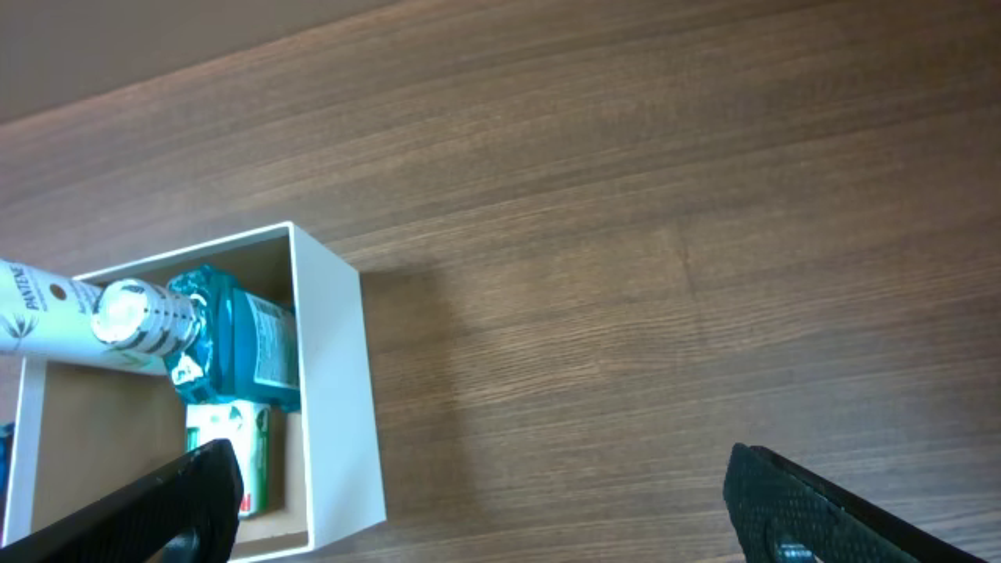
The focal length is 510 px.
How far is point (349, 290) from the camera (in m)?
0.380
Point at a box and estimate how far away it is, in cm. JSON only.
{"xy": [99, 435], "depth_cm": 34.8}
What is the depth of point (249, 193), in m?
0.447
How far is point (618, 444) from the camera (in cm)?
33.9
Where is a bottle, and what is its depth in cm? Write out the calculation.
Location: (221, 333)
Opposite edges: (193, 404), (202, 267)
Apparent size = sqrt((202 - 193)^2 + (404 - 267)^2) = 137 px
Real size ≈ 7.4 cm
Distance = focal length * real size / apparent size = 510 * 7.4 / 137 = 27.5 cm
